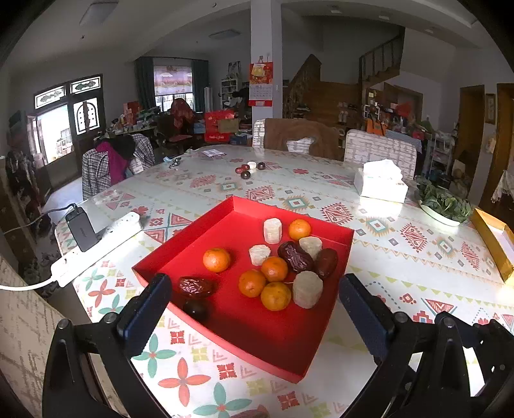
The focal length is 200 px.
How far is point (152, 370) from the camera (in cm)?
13.4
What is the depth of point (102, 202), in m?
0.450
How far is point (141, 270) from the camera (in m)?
0.223
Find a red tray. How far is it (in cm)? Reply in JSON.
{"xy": [281, 341], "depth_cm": 17.0}
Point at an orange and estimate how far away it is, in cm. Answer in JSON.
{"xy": [275, 296], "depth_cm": 19.1}
